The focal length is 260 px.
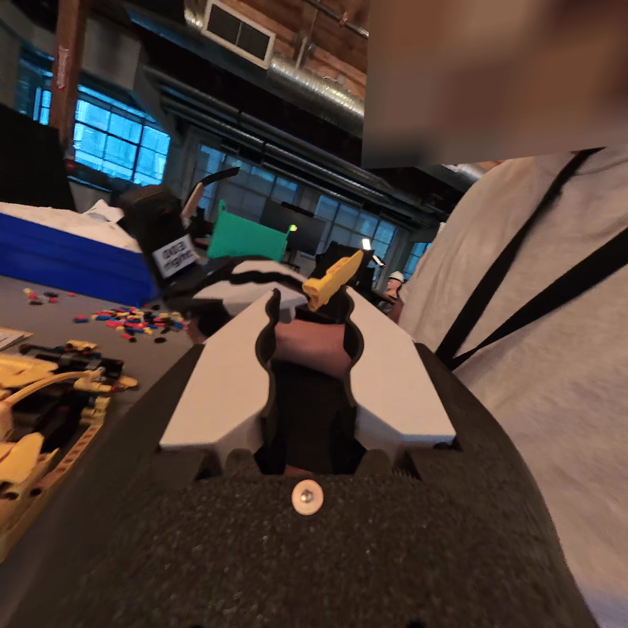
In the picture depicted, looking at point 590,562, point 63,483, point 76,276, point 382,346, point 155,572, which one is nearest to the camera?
point 155,572

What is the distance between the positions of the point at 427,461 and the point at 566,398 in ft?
0.559

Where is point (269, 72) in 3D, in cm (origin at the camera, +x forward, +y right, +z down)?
(294.3, -50.2, -269.4)

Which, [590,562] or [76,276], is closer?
[590,562]

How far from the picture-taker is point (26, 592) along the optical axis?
0.420ft

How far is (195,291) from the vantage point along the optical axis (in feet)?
0.760

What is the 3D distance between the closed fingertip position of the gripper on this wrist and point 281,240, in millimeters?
1386

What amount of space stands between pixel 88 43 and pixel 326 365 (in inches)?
253.69

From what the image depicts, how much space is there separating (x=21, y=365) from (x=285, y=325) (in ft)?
0.882

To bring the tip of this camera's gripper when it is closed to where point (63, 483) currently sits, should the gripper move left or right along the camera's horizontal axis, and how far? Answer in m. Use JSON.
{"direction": "left", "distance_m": 0.169}

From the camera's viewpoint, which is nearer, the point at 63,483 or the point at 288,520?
the point at 288,520

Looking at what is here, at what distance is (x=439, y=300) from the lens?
11.27 inches

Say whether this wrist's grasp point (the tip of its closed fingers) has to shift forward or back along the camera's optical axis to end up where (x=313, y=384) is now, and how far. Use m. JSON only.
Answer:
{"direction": "forward", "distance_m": 0.236}

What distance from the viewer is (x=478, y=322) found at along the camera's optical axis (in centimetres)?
23.6

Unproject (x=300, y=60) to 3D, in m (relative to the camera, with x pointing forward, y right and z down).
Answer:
(2.992, -0.154, -2.877)

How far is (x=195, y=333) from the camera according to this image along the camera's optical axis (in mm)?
264

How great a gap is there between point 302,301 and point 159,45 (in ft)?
20.447

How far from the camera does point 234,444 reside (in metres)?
0.064

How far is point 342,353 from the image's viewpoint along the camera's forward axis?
40.0 centimetres

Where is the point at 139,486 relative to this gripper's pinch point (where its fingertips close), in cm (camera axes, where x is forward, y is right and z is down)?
(-9.8, -3.6, 5.0)

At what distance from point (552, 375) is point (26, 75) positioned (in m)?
6.930

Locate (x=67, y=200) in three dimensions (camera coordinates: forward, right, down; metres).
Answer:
(1.274, -1.193, -0.550)

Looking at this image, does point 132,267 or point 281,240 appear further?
point 281,240

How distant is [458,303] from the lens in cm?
26.4

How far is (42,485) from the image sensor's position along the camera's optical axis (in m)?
0.158

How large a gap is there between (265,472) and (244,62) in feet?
13.103

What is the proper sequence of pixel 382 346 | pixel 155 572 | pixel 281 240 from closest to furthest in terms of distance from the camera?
1. pixel 155 572
2. pixel 382 346
3. pixel 281 240
